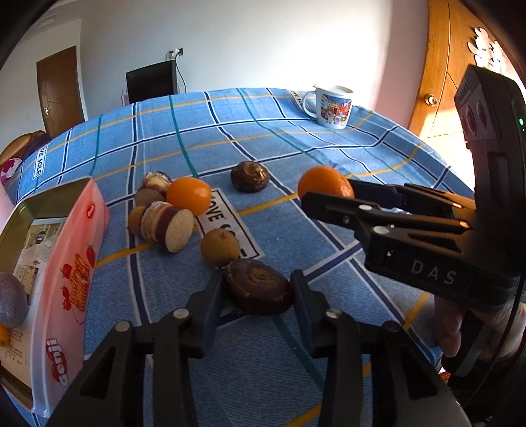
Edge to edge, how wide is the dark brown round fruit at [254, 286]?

The dark brown round fruit at [254, 286]: about 1.6 inches.

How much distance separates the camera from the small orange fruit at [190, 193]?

Depth: 6.1 inches.

